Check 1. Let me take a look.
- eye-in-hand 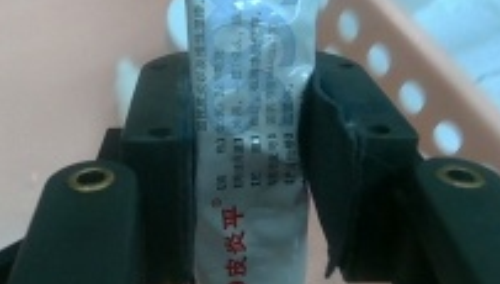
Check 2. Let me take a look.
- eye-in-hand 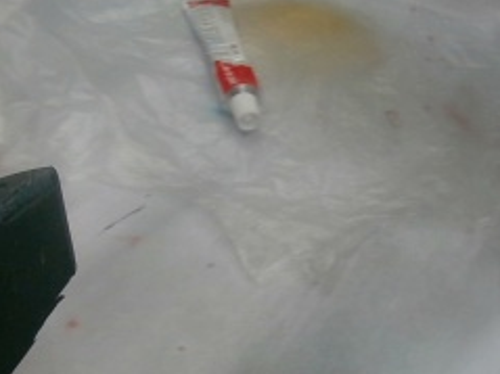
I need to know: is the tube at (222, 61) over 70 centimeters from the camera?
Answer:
No.
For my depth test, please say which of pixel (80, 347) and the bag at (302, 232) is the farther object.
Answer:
bag at (302, 232)
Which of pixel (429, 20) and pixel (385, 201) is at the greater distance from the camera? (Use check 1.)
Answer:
pixel (429, 20)
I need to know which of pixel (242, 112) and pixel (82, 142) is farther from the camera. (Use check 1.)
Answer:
pixel (82, 142)
